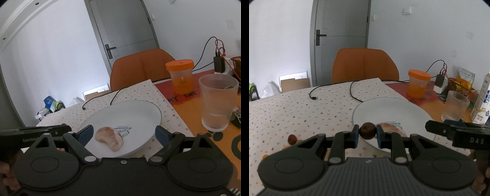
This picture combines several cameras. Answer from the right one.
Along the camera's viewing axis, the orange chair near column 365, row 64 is 75.2 cm out.
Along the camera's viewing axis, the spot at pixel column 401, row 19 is 91.7 cm out.
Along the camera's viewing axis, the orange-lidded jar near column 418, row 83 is 42.6 cm out.
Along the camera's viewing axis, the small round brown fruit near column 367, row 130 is 13.4 cm out.
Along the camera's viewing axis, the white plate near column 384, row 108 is 32.8 cm out.
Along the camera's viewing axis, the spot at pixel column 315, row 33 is 120.8 cm out.
